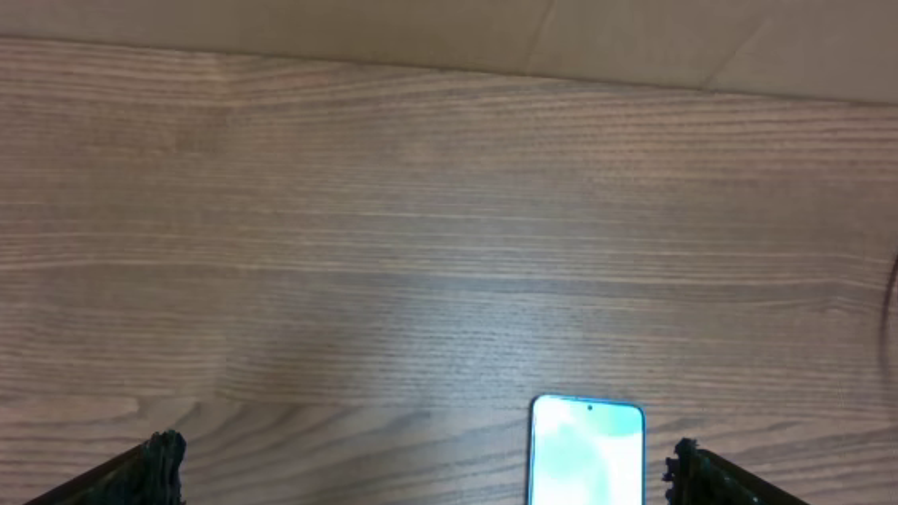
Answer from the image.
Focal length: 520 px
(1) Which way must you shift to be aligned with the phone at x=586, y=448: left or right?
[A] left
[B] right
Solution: B
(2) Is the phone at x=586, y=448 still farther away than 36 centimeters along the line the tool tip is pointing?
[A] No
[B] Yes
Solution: A
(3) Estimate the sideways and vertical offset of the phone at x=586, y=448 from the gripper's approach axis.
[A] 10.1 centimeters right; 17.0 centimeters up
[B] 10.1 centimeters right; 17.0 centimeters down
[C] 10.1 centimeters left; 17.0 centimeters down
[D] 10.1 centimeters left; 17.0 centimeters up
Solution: B
